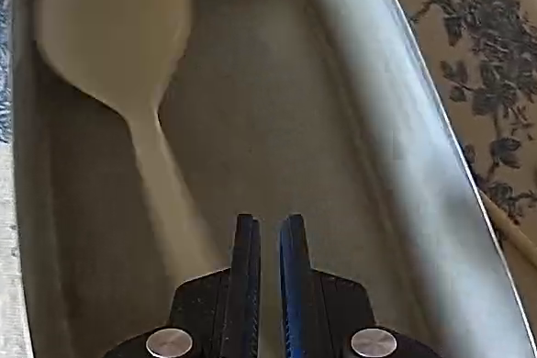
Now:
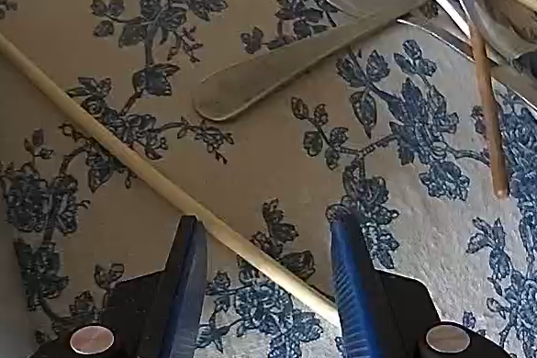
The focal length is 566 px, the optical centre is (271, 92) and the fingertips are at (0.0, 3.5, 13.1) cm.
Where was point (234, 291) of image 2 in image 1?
out of view
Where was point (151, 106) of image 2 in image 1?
[506, 175]
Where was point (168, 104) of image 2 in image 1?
[518, 176]
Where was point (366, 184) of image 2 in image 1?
out of view
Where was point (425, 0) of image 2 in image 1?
out of view
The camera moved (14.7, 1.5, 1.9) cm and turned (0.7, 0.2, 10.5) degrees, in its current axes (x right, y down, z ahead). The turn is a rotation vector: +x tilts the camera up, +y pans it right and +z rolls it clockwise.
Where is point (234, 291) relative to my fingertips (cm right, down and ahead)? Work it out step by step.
In image 1: out of view, so can't triangulate
Depth by eye: about 16.7 cm
Right of the camera: about -1.1 cm
Down from the camera: about 6.1 cm
From the fingertips = (right, down, depth) - fingertips = (-1.1, 6.1, 16.7) - (0.0, 3.5, 13.1) = (-1.1, 2.6, 3.6) cm
Would the fingertips close on that exact spot? no
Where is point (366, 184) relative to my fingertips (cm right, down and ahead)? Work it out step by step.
In image 1: out of view, so can't triangulate
Depth by eye: about 19.4 cm
Right of the camera = (x - centre x) * depth / focal length = (366 - 271) * 19.4 / 566 = 3.3 cm
Down from the camera = (y - centre y) * depth / focal length = (184 - 92) * 19.4 / 566 = 3.2 cm
From the fingertips = (right, down, depth) - fingertips = (3.3, 3.2, 19.4) - (0.0, 3.5, 13.1) = (3.3, -0.3, 6.3) cm
Would the fingertips close on that exact spot? no
